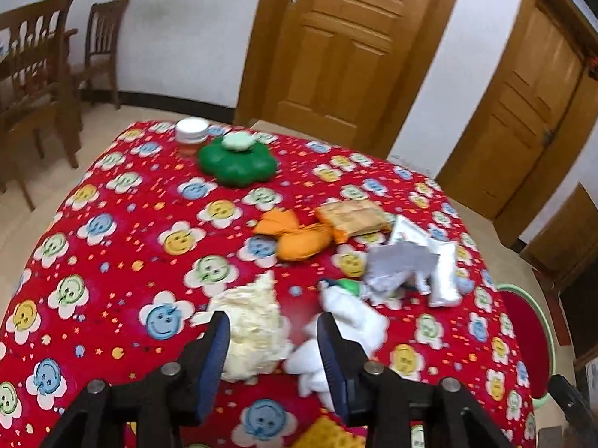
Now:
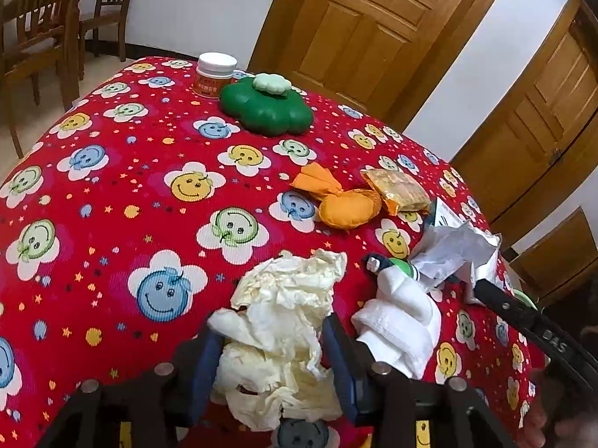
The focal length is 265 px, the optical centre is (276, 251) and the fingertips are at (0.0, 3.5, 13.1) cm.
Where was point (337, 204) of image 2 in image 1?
[287, 242]
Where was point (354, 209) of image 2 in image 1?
[300, 245]
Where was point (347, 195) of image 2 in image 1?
[299, 233]
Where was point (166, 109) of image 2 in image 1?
[156, 176]
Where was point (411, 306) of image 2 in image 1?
[343, 317]
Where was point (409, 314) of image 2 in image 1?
[345, 323]
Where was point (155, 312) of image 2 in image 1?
[158, 334]
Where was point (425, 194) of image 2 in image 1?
[383, 215]
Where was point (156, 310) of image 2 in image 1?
[159, 332]
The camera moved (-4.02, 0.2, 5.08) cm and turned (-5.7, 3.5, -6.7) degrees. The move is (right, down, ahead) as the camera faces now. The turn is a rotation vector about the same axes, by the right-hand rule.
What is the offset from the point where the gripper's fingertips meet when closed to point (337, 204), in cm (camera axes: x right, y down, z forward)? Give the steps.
Same point in image 1: (287, 242)
Lens distortion: small
With the camera's turn undone = (287, 242) rotated by (5.7, -3.5, 6.7) degrees = (273, 216)
Parallax in x = 273 - 337 = -64 px
Pixels from centre = 273 - 276 = -3 px
Depth = (focal length · move right - pixels from centre · move ahead) / parallax = (265 · (-4.02) - (-3) · 5.08) / (-64) = (-1065.3 - (-15.24)) / (-64) = -1050.06 / (-64) = 16.4 cm
Right of the camera ≈ 3.9 cm
Down from the camera ≈ -3.0 cm
From the fingertips = (right, down, depth) - fingertips = (3.9, -3.0, 16.4) - (0.0, 3.5, 13.1) = (3.9, -6.5, 3.3) cm
Between the fingers? no
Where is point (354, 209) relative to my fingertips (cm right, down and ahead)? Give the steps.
Same point in image 1: (300, 245)
Lens distortion: small
With the camera's turn undone = (300, 245) rotated by (5.7, -3.5, 6.7) degrees = (286, 221)
Parallax in x = 286 - 354 = -68 px
Pixels from centre = 286 - 276 = 10 px
Depth = (focal length · move right - pixels from centre · move ahead) / parallax = (265 · (-4.02) - 10 · 5.08) / (-68) = (-1065.3 - 50.8) / (-68) = -1116.1 / (-68) = 16.4 cm
Right of the camera ≈ 5.0 cm
Down from the camera ≈ -2.7 cm
From the fingertips = (right, down, depth) - fingertips = (5.0, -2.7, 16.4) - (0.0, 3.5, 13.1) = (5.0, -6.2, 3.3) cm
Between the fingers? no
